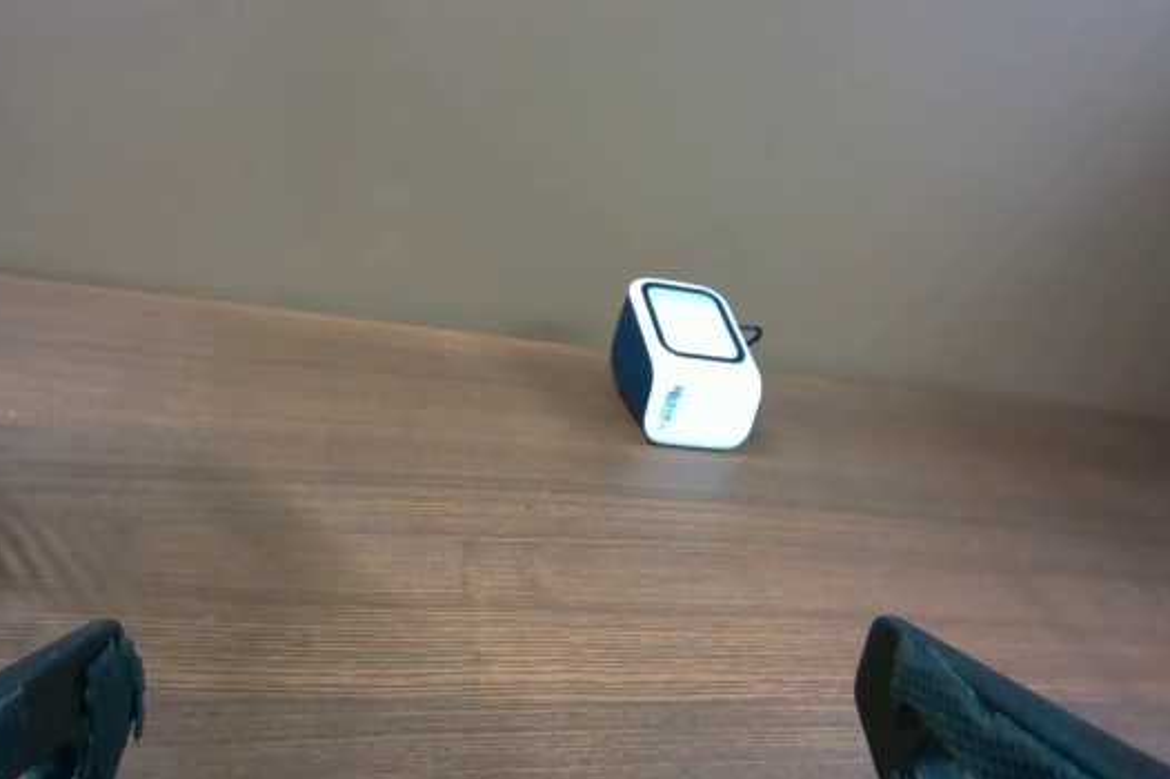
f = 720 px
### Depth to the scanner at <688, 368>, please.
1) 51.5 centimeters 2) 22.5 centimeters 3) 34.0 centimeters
1)

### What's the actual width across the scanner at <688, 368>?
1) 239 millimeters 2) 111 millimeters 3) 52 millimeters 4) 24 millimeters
2)

